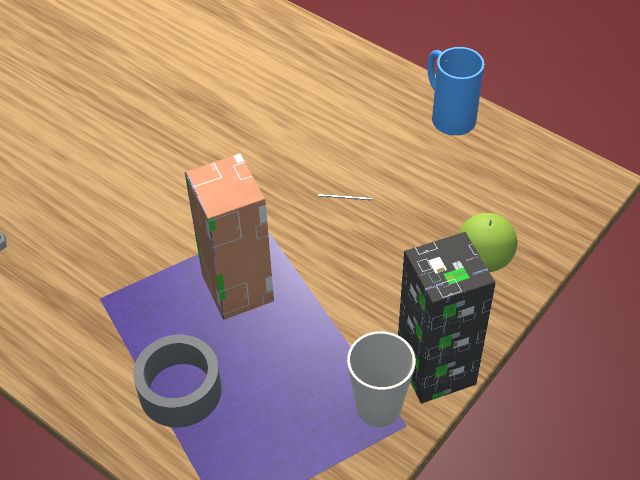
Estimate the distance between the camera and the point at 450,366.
1.26 meters
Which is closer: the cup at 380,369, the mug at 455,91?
the cup
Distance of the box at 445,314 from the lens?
1.16 meters
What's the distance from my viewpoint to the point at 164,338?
1.31 meters
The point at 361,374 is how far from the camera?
1.28 meters
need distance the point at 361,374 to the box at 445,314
0.16 meters
